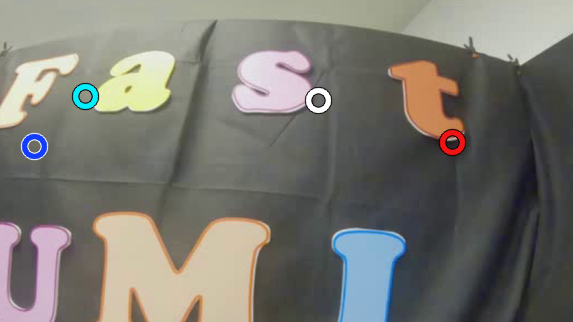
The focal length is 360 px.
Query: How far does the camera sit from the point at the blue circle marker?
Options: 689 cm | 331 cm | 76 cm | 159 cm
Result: 76 cm
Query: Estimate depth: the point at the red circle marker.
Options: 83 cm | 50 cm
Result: 83 cm
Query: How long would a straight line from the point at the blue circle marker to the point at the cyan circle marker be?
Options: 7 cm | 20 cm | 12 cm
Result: 20 cm
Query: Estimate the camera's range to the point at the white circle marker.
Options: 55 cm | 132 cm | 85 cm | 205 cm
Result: 85 cm
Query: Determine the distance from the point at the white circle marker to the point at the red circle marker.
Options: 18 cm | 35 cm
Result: 35 cm
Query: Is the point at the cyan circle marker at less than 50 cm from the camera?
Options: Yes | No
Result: No
